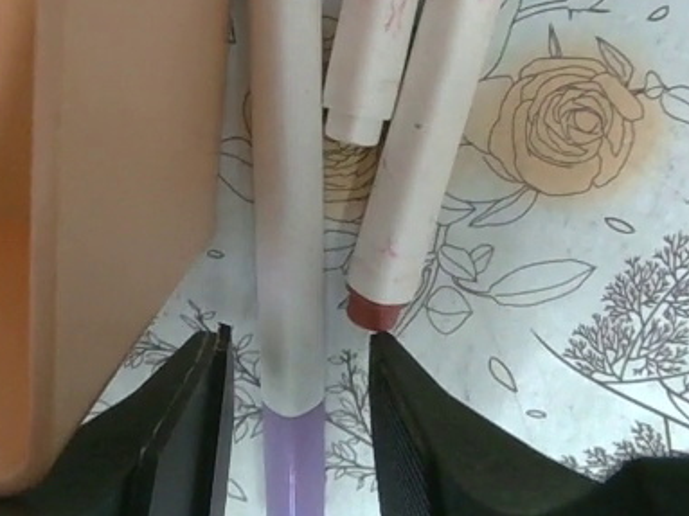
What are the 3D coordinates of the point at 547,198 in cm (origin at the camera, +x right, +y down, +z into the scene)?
(3.9, -1.1, 14.9)

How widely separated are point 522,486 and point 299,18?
8.9cm

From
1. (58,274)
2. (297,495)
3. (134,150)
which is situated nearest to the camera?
(58,274)

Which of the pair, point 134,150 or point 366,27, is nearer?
point 134,150

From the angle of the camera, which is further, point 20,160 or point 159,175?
point 20,160

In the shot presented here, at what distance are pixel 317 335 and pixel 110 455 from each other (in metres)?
0.072

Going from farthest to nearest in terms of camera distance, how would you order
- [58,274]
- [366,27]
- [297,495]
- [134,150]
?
[297,495]
[366,27]
[134,150]
[58,274]

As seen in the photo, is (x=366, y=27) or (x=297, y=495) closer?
(x=366, y=27)

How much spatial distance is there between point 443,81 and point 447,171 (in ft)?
0.054

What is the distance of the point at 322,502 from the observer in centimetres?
16.3

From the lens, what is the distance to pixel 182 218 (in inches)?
4.88

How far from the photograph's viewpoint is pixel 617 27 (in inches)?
5.56

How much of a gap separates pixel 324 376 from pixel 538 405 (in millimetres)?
44

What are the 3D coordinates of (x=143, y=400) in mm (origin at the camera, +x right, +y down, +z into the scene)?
(-27, 19, 103)

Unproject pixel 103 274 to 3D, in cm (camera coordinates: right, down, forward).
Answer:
(-2.9, 0.2, 9.1)

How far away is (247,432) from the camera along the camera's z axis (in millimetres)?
162

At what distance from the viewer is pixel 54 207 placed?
0.249 ft

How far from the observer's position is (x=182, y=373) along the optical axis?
11.5 centimetres

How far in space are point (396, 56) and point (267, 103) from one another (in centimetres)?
2.4

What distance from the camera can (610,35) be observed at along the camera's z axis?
0.141 metres

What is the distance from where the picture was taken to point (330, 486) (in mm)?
167

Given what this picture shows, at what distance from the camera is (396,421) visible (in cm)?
10.1

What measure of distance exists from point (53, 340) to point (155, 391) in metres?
0.032
